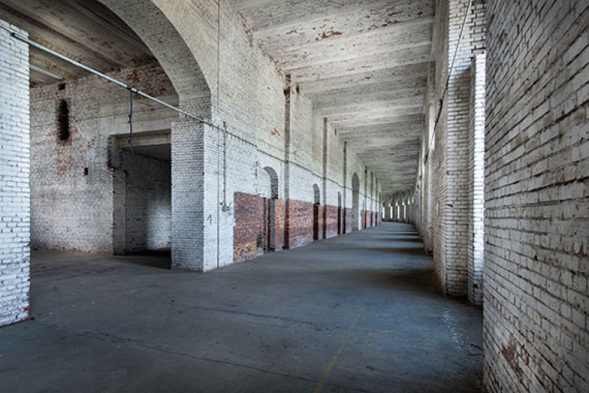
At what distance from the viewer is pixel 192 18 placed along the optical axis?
21.1 feet

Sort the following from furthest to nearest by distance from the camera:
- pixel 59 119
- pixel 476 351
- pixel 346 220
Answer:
pixel 346 220, pixel 59 119, pixel 476 351

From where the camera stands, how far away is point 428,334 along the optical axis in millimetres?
3539

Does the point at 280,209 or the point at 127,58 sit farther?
the point at 280,209

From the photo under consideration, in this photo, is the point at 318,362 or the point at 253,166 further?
the point at 253,166

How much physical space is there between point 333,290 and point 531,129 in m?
4.23

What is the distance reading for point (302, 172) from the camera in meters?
12.6

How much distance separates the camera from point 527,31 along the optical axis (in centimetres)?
183

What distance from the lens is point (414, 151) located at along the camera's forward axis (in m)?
23.0

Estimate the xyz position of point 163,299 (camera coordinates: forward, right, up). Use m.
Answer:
(4.86, -2.09, -1.64)

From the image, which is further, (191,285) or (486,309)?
(191,285)

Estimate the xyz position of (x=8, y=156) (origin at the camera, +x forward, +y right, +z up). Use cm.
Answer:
(383, -360, 51)

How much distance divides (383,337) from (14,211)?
4799mm

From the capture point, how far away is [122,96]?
9.07m

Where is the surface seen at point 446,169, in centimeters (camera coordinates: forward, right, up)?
(517, 259, 46)

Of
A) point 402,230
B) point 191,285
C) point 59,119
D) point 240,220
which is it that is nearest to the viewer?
point 191,285

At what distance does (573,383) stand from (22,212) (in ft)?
17.9

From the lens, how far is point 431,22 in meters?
8.29

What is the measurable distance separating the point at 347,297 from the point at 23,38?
18.9 feet

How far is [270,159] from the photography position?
10.3 metres

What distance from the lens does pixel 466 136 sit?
5.02 meters

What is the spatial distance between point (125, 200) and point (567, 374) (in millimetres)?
10771

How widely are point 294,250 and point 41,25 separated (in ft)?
30.4
